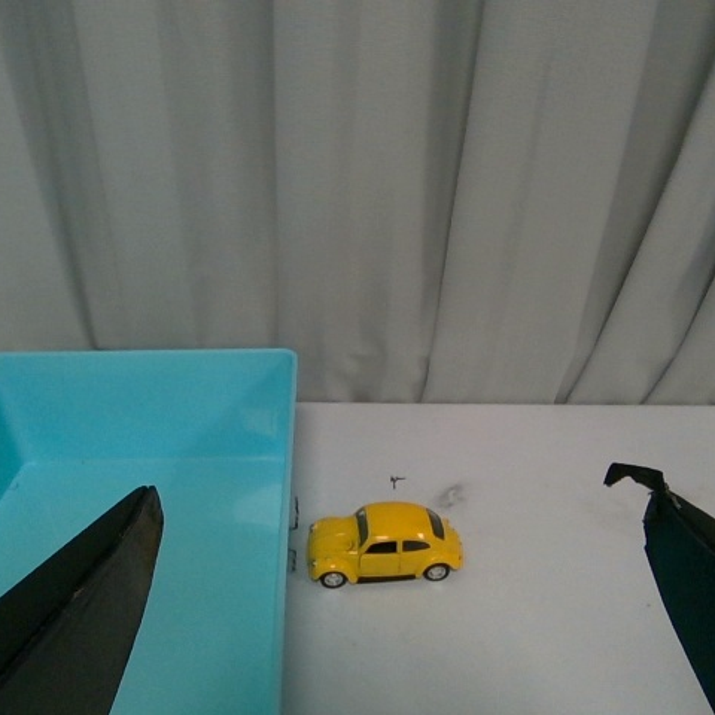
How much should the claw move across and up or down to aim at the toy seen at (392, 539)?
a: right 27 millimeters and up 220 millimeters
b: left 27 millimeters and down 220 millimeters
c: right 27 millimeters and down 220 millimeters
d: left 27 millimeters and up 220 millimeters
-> c
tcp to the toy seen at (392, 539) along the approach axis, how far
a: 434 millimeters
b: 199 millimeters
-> b
